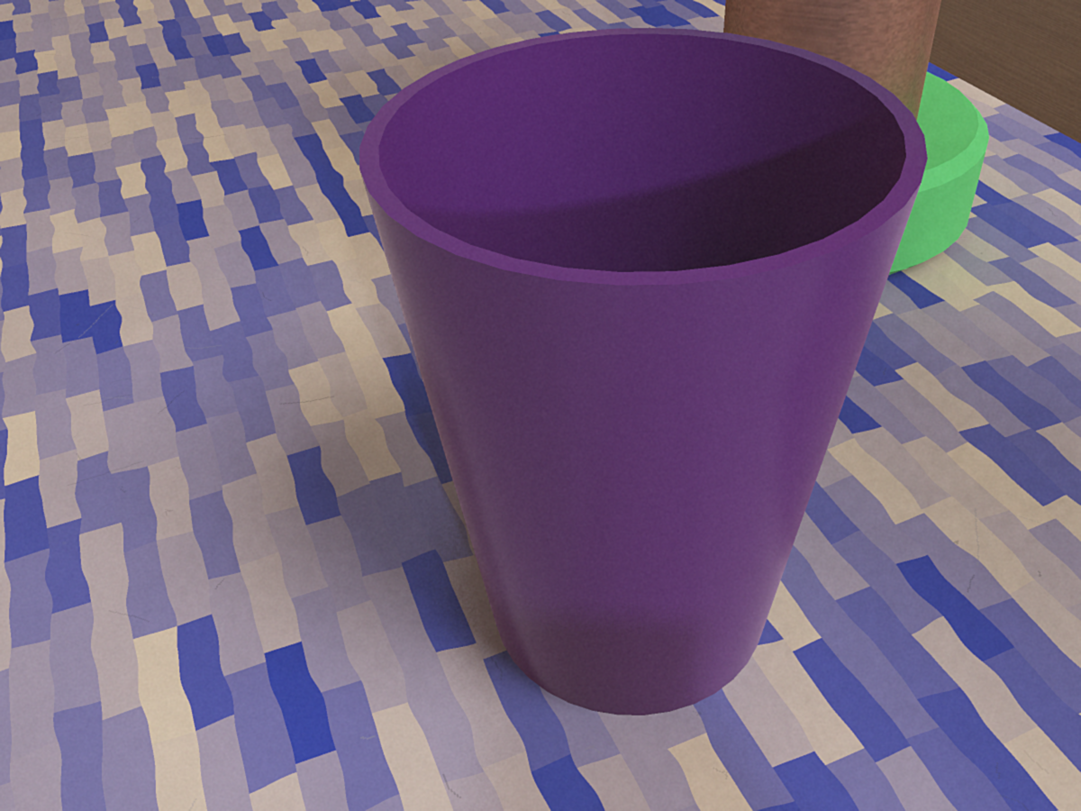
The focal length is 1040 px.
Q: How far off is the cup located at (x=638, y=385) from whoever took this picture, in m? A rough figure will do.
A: approximately 0.14 m
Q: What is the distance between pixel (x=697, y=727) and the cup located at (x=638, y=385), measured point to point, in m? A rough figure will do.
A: approximately 0.10 m
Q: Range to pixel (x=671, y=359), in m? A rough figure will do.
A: approximately 0.14 m
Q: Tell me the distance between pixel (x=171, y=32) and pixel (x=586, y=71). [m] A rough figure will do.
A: approximately 0.40 m
